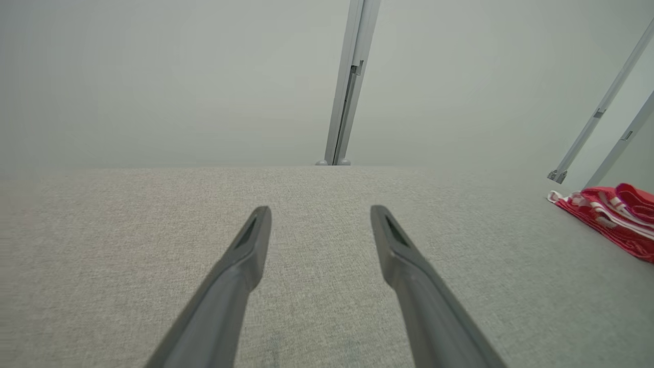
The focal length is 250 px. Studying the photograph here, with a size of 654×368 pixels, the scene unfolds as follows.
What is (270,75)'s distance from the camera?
1.828 feet

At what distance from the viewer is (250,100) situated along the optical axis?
574 mm

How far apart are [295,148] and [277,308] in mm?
542

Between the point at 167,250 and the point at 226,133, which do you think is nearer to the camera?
the point at 167,250

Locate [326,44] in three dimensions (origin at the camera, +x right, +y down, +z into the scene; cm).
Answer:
(-0.3, -33.7, 55.7)

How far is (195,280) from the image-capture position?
0.179 meters

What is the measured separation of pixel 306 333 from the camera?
6.25 inches

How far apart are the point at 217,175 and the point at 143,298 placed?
0.189m

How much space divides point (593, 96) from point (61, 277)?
1393 mm

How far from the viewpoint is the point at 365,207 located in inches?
11.50

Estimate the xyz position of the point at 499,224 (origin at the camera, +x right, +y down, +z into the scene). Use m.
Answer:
(0.212, 0.037, 0.305)

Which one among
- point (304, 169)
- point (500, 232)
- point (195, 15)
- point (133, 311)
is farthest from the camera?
point (195, 15)

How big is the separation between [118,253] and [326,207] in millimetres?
190

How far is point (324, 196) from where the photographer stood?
0.990 ft

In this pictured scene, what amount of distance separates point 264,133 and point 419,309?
61.8cm

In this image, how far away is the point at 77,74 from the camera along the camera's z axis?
45.1 centimetres

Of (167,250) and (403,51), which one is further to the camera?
(403,51)

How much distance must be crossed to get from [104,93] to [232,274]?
2.064 feet

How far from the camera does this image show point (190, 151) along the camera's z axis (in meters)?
0.595

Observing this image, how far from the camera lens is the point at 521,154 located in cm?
92.0

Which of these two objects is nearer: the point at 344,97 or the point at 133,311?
the point at 133,311

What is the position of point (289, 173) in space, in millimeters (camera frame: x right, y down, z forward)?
(-54, -30, 354)

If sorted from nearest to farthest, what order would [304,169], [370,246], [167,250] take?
[167,250] < [370,246] < [304,169]
